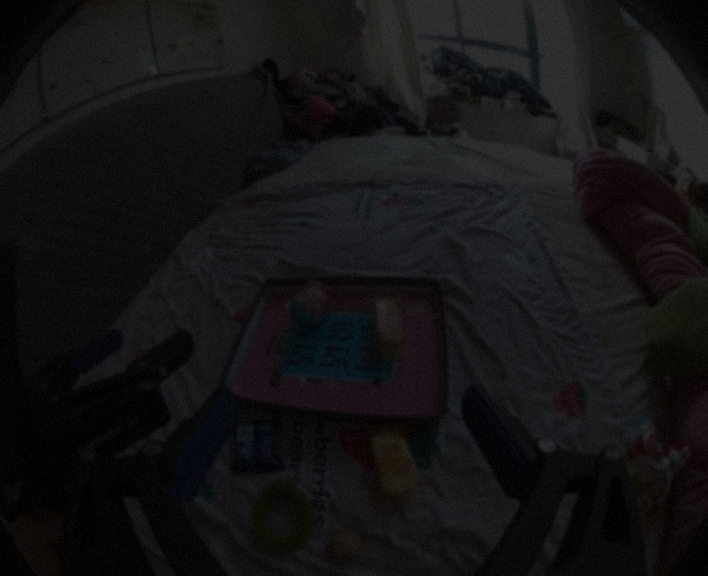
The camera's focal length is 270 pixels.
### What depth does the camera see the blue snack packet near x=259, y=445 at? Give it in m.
0.294

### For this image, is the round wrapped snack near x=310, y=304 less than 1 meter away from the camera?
Yes

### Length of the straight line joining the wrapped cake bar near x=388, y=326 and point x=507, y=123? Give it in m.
2.711

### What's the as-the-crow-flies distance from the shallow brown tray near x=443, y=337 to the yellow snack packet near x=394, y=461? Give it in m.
0.181

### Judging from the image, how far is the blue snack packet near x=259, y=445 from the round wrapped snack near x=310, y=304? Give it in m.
0.214

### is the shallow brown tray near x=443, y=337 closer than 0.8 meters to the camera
Yes

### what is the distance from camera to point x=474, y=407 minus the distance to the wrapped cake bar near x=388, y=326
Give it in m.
-0.276

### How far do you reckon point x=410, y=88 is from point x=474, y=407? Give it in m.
2.506

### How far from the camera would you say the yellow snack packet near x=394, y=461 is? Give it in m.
0.254

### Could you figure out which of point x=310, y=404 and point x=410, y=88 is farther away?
point x=410, y=88

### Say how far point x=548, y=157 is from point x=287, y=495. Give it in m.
1.718

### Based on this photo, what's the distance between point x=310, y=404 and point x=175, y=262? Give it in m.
0.558

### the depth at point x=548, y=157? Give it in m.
1.009

